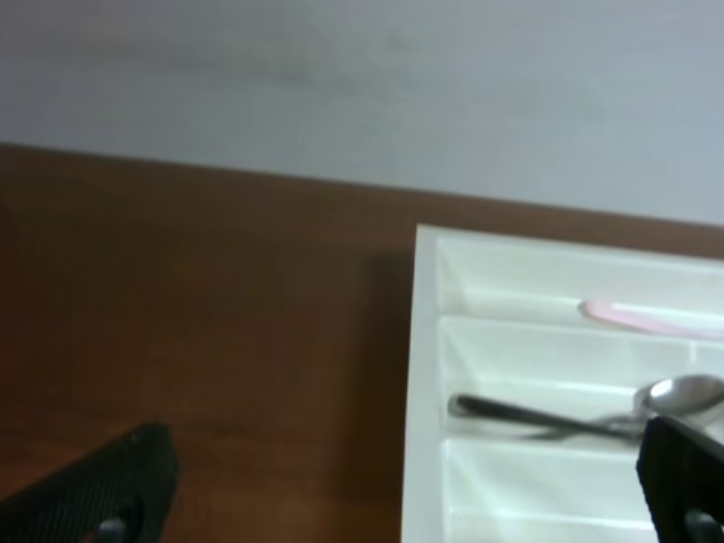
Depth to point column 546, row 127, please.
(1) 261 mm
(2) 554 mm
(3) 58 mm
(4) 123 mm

2

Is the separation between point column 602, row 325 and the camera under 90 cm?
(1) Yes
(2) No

1

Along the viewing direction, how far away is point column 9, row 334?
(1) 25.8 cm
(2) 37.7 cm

2

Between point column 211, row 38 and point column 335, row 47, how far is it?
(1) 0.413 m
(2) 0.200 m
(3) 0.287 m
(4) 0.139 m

4

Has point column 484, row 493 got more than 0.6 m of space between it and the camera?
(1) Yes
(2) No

2

